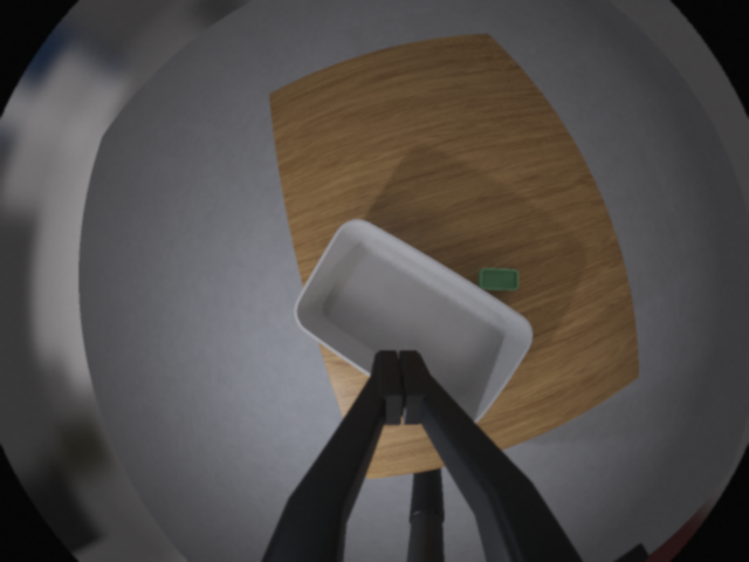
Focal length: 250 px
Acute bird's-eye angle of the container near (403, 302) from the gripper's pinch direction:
32 degrees
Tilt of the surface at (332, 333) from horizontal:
90 degrees
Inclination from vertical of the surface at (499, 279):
90 degrees
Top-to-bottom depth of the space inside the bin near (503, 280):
1.9 centimeters
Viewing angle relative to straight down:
11 degrees
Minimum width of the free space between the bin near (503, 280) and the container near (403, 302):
1.7 centimeters
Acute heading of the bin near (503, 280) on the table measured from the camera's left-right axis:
3 degrees
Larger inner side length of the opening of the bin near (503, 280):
7.2 centimeters
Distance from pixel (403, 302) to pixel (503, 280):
20.2 centimeters
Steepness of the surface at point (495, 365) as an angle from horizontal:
90 degrees
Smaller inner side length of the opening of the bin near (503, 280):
3.4 centimeters
